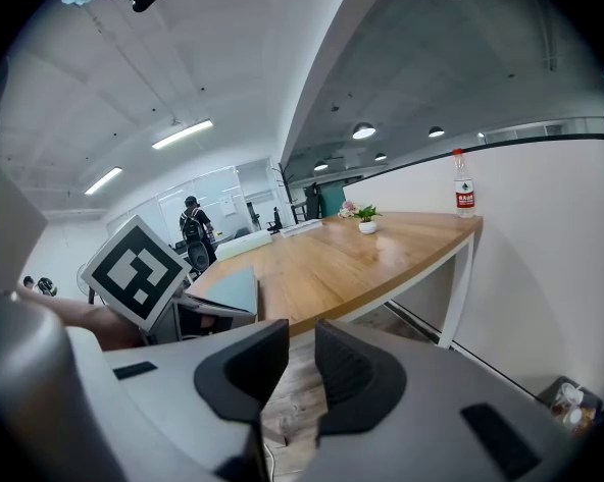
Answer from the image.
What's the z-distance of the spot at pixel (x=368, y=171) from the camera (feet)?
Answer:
17.8ft
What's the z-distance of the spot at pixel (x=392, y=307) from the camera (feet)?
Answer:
3.4ft
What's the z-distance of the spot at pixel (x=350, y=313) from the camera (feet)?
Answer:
0.7ft
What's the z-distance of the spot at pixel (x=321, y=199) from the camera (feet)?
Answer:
6.0ft
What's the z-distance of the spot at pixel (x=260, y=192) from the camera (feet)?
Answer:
13.3ft
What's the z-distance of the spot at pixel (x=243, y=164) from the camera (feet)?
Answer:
11.7ft
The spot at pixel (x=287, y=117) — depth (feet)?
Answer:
7.0ft
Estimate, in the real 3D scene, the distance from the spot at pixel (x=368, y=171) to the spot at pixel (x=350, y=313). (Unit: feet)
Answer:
21.0ft
